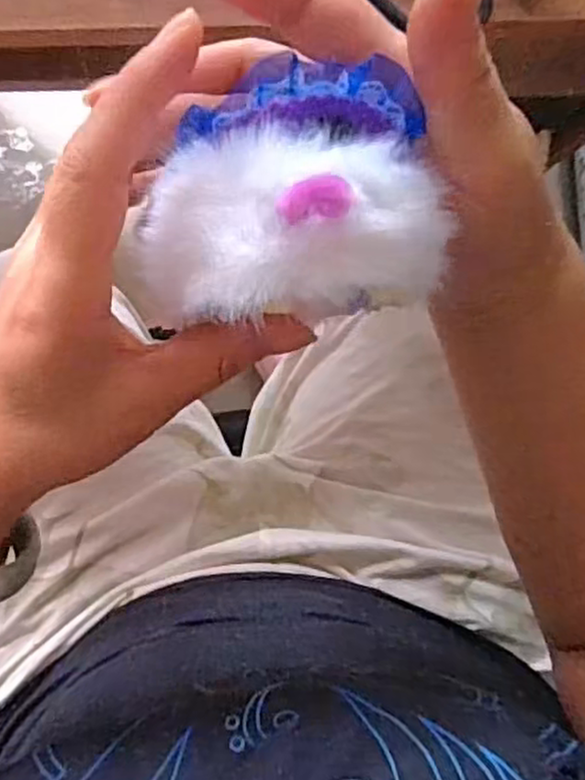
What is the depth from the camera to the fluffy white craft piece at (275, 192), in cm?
18.4
